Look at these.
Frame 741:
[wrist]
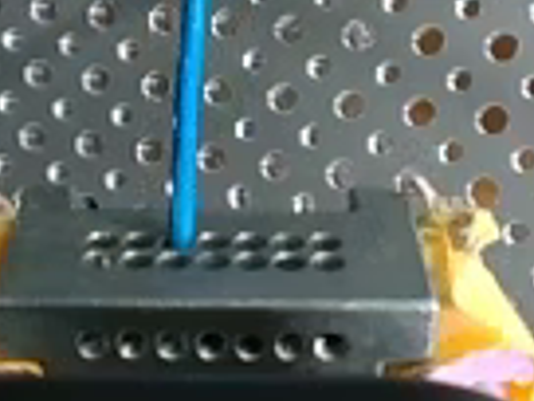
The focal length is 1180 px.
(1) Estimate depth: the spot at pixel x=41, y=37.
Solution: 36.8 cm
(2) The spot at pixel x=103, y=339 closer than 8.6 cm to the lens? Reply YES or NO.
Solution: NO
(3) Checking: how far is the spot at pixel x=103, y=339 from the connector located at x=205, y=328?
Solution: 1.0 cm
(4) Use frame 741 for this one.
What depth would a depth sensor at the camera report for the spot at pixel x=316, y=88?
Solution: 34.2 cm
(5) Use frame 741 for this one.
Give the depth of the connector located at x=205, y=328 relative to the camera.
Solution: 11.2 cm
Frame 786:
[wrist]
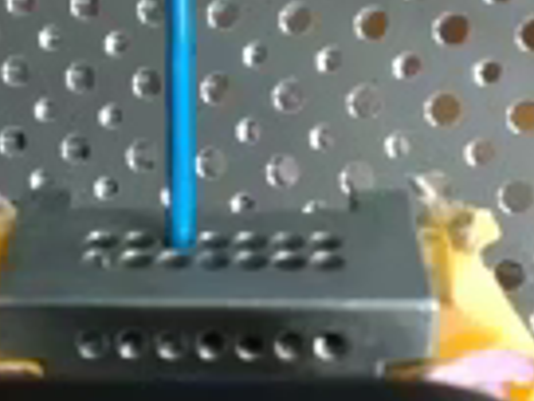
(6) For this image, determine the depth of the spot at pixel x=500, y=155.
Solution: 29.8 cm
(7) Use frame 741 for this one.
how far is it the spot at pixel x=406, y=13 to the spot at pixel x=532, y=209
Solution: 6.5 cm
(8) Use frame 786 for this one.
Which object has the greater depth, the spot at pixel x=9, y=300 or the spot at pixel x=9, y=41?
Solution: the spot at pixel x=9, y=41
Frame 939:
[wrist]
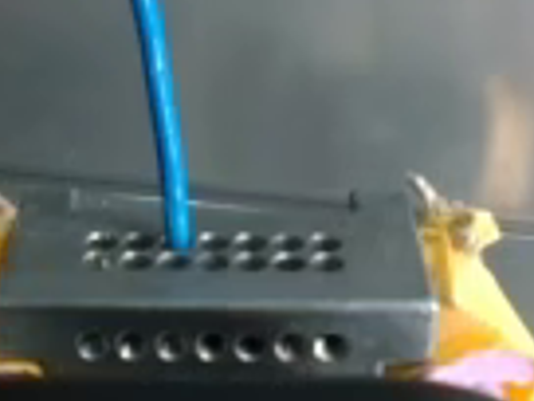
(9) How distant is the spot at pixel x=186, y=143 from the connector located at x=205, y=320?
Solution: 11.5 cm
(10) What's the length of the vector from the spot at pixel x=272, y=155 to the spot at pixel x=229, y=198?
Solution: 1.2 cm
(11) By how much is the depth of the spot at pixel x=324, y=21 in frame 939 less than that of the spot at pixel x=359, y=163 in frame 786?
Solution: 9.2 cm
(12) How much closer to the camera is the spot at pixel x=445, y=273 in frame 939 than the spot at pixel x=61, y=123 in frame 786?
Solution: 20.7 cm
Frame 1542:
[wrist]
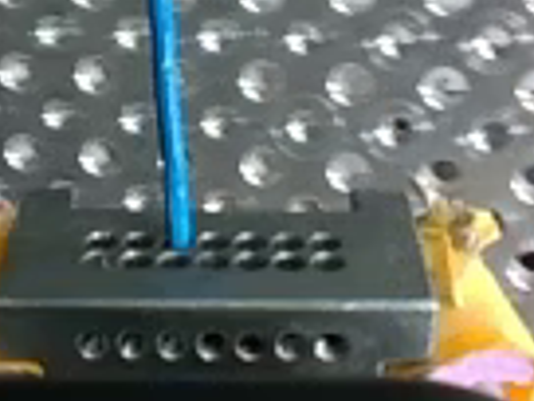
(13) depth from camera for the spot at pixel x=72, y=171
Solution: 28.2 cm
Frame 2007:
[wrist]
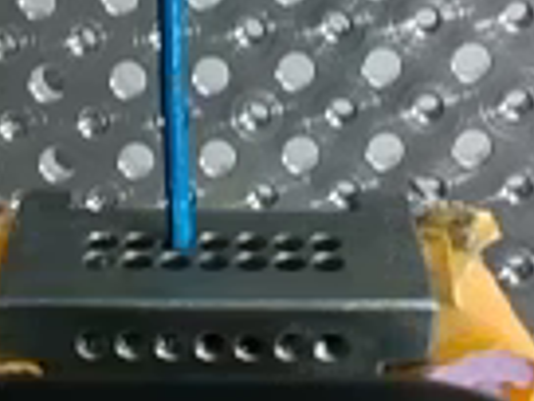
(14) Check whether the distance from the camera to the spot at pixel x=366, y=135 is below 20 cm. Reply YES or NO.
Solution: NO
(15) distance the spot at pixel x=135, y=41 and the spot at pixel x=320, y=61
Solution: 4.5 cm
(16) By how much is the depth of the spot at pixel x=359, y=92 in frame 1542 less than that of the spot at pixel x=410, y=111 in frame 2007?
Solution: 4.1 cm
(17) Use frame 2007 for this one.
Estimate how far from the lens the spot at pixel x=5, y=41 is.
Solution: 28.6 cm
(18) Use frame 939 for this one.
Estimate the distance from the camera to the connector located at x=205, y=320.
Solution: 11.2 cm
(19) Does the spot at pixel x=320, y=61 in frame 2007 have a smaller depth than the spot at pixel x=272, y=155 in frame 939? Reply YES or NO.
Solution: NO
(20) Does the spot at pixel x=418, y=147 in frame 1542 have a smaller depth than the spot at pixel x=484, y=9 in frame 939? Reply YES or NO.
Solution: NO
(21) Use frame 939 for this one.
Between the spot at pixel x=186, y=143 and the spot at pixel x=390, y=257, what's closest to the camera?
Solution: the spot at pixel x=390, y=257
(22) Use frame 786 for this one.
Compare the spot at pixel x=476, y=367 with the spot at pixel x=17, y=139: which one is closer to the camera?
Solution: the spot at pixel x=476, y=367
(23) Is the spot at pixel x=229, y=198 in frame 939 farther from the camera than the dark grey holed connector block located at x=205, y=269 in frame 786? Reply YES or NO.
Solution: YES
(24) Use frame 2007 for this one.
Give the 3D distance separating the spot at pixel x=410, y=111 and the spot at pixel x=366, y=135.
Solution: 1.2 cm
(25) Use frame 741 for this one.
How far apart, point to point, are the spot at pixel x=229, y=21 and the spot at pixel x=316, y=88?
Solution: 3.4 cm
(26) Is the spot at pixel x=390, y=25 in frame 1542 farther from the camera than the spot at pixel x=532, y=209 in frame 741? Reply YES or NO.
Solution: NO
